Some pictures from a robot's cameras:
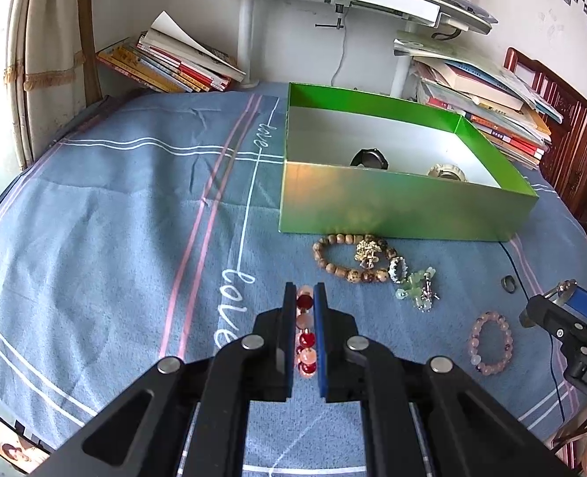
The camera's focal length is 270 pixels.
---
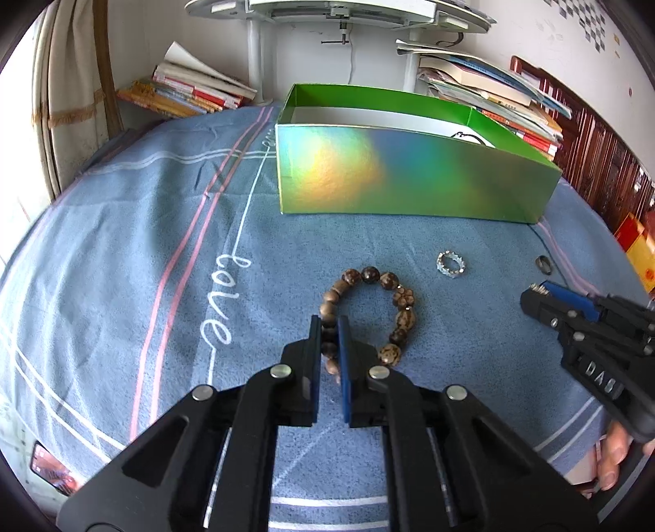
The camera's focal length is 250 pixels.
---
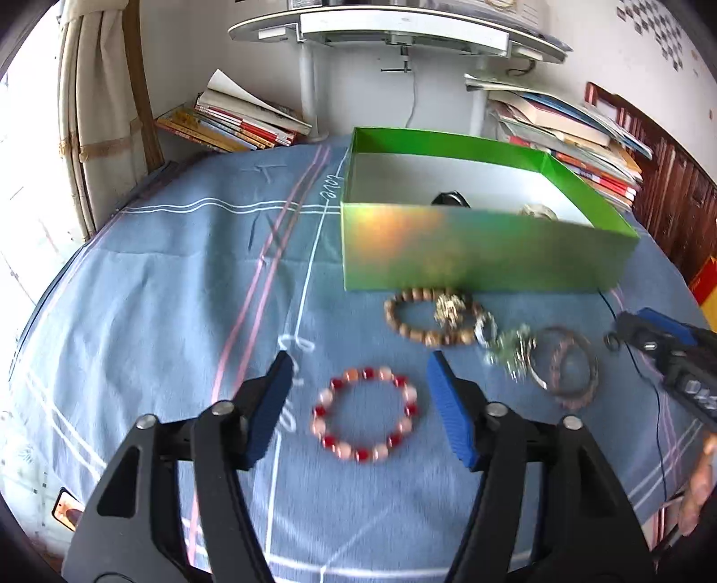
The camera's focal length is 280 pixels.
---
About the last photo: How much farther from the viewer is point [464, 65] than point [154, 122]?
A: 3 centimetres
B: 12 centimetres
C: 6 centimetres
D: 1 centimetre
C

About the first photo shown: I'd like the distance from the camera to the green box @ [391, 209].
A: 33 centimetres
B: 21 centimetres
B

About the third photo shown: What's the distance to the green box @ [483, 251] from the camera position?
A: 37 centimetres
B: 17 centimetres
B

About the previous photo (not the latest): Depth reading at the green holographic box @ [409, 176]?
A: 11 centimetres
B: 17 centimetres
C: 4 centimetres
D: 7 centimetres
B

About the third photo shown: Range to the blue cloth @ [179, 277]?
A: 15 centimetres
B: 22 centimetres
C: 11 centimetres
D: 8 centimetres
B

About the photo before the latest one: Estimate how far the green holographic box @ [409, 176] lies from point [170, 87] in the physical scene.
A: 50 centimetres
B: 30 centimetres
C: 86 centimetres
A

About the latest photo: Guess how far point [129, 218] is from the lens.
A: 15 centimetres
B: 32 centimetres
B

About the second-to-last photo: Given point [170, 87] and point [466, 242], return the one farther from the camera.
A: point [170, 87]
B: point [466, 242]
A

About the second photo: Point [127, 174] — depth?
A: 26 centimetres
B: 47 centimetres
A

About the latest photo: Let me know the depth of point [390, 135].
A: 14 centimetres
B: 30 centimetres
B

